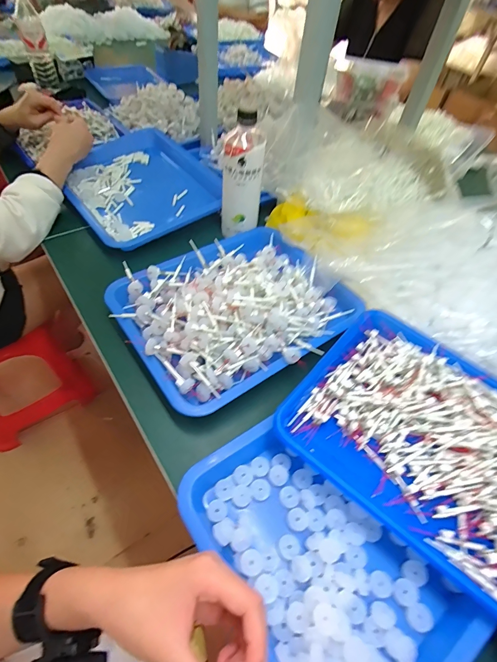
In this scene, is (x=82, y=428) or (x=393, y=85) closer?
(x=393, y=85)

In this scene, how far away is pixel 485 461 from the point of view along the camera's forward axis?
362 mm

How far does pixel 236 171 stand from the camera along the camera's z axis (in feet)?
1.808

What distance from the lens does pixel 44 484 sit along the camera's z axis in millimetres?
1143

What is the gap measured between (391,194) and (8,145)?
2.707ft

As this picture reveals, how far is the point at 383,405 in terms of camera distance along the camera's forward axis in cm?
39.1

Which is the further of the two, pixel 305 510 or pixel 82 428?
pixel 82 428

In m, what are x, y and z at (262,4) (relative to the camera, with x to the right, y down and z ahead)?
(0.072, -1.655, 1.734)

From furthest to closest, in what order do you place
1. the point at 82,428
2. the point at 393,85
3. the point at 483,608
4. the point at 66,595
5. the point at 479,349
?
the point at 82,428 > the point at 393,85 > the point at 479,349 > the point at 483,608 > the point at 66,595

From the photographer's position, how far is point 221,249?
584mm

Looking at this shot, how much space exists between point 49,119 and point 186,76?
72.6 cm

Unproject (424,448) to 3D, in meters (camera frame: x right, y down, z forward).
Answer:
(0.191, 0.128, 0.372)

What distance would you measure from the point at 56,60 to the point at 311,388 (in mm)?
1318

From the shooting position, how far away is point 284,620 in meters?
0.303

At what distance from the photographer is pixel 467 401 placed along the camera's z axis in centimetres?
41.1

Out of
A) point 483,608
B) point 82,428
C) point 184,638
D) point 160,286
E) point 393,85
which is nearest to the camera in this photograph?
point 184,638

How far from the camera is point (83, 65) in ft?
3.828

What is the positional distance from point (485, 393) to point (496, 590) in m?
0.205

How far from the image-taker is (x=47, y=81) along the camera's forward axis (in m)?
1.036

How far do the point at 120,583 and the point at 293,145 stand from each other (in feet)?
2.052

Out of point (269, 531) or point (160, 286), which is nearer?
point (269, 531)

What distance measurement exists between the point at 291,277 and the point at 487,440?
32.8 cm

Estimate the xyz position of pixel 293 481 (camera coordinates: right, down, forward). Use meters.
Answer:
(0.050, 0.169, 0.384)
